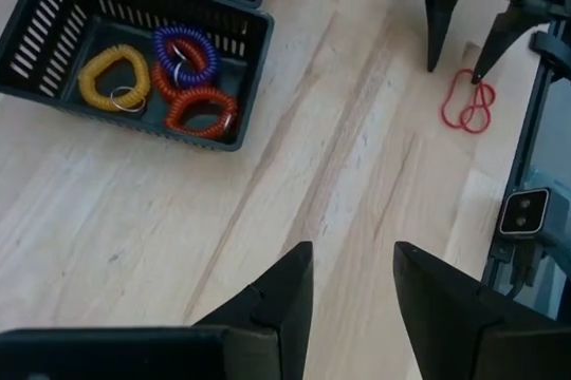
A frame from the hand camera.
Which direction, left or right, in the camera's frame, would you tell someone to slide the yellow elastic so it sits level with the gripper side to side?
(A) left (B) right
(B)

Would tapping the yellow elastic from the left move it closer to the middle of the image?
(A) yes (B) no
(A)

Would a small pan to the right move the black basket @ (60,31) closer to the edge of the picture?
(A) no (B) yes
(B)

